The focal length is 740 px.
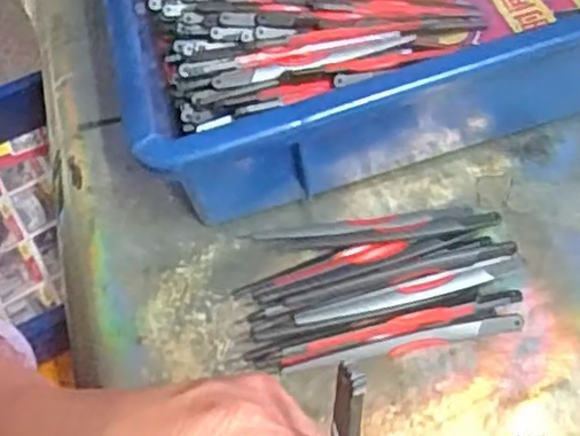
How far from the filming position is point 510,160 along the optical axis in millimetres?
362

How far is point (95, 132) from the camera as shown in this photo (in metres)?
0.412

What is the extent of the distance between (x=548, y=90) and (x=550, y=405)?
15.7cm

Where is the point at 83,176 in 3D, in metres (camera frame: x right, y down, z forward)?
(-0.106, -0.023, 0.400)

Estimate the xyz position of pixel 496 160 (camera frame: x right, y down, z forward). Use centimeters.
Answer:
(10.5, -2.9, 36.4)

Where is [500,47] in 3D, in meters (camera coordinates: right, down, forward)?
(0.091, -0.073, 0.306)

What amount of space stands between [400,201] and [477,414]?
10.8cm

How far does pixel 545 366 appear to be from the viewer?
30.4 cm

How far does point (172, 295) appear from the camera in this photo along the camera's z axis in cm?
35.1

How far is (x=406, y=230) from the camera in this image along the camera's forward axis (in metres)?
0.340

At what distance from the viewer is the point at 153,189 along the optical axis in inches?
15.17

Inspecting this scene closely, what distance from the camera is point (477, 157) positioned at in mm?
366

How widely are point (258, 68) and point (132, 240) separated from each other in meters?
0.102

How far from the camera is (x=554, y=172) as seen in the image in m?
0.353

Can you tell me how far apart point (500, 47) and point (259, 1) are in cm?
14.5

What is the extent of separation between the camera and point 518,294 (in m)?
0.313

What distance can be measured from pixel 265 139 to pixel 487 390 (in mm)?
137
